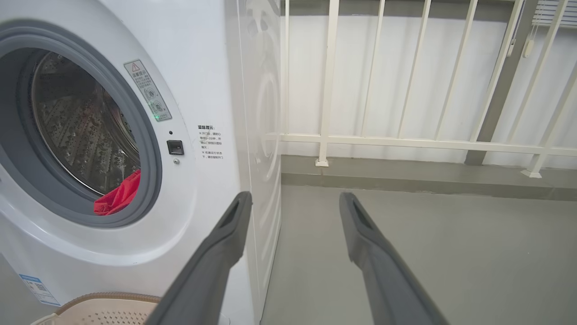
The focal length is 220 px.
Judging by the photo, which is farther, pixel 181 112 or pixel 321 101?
pixel 321 101

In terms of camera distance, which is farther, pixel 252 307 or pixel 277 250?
pixel 277 250

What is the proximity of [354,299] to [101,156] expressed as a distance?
30.62 inches

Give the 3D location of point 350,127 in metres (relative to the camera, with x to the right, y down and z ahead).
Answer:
(0.324, -0.173, 1.129)

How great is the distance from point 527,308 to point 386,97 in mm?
879

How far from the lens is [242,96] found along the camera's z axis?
0.940 ft

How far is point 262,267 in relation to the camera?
0.476 m

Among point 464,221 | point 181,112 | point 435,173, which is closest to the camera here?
point 181,112

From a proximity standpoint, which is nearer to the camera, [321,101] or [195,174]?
[195,174]

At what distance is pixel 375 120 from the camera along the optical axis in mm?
1106

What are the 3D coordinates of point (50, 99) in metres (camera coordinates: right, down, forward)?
(-0.505, -0.132, 0.447)

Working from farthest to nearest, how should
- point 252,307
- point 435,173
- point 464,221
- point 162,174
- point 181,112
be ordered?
point 435,173 → point 464,221 → point 252,307 → point 162,174 → point 181,112

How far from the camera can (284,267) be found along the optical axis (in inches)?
25.10

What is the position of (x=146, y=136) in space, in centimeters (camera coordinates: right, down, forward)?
(-19.7, -3.5, 30.6)

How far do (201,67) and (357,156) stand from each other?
107.2cm

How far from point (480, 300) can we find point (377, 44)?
0.963 m

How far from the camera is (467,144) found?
101.9 cm

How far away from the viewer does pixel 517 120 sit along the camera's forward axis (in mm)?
952

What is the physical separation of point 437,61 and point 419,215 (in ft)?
2.293

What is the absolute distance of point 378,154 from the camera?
1.187 meters

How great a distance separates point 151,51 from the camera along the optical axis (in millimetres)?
245

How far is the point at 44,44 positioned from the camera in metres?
0.266

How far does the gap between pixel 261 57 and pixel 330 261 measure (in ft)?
1.927
